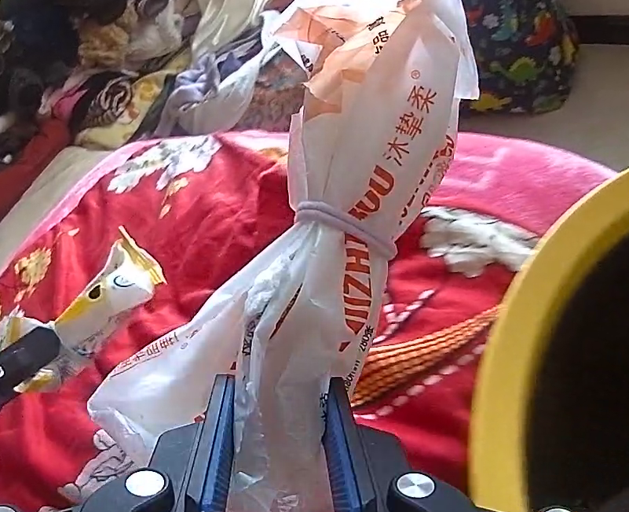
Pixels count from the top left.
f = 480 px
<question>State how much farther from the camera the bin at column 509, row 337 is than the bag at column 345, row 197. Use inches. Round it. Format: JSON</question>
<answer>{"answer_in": 2}</answer>
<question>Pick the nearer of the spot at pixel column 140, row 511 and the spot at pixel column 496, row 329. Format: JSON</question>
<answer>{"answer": "spot at pixel column 140, row 511"}</answer>
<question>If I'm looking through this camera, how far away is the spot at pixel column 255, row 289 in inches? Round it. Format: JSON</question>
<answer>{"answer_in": 5}</answer>
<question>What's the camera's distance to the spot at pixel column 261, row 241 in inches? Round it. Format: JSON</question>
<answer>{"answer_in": 14}</answer>
